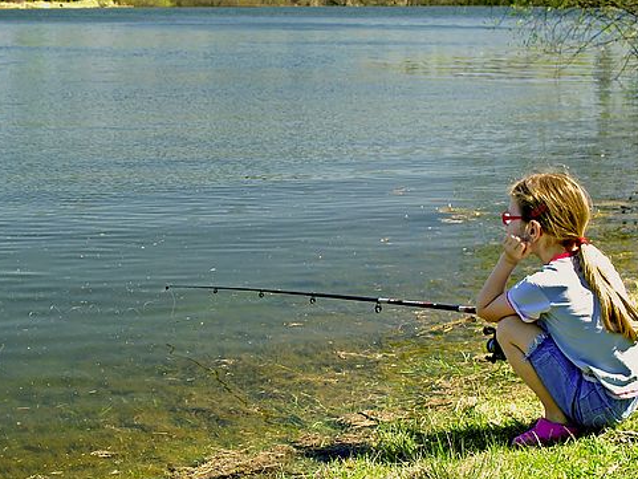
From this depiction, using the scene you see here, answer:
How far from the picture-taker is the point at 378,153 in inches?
825

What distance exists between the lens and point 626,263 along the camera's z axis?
39.1 ft

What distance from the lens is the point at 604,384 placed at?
19.4ft

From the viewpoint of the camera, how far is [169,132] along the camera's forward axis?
24276 mm

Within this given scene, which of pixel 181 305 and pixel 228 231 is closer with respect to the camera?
pixel 181 305

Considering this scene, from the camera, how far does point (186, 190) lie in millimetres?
16716

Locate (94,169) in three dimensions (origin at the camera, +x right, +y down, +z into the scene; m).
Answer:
(-3.75, -1.18, 18.83)

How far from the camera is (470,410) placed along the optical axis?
7.10 metres

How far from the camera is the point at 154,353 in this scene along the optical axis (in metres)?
8.95

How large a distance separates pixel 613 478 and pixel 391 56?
47723 millimetres

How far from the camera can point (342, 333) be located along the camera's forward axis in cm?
949

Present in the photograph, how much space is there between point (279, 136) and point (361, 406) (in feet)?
53.0

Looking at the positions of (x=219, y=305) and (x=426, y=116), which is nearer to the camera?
(x=219, y=305)

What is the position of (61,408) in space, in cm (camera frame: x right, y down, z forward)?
(-177, 116, 773)

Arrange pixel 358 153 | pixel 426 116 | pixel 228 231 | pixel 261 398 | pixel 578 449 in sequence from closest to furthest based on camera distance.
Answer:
pixel 578 449, pixel 261 398, pixel 228 231, pixel 358 153, pixel 426 116

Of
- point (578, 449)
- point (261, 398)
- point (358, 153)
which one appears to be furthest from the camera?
point (358, 153)

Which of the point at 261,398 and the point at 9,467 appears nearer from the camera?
the point at 9,467

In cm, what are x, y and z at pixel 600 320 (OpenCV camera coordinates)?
(141, 41, 582)

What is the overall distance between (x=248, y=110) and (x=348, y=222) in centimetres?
1475

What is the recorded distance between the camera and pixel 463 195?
1641cm

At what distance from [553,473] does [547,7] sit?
2249cm

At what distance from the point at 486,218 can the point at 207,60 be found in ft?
121

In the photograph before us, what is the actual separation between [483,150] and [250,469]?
1532 centimetres
